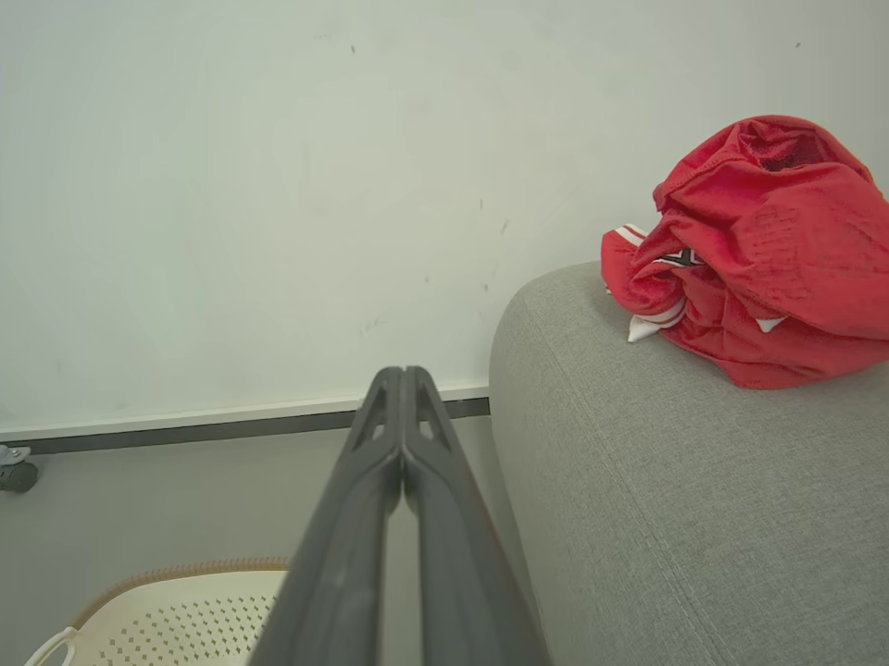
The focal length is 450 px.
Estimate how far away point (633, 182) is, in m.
0.62
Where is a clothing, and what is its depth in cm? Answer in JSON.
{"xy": [780, 250], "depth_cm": 25.3}
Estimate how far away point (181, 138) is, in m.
0.60
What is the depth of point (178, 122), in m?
0.59
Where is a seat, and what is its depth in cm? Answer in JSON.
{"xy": [707, 499], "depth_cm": 24.9}
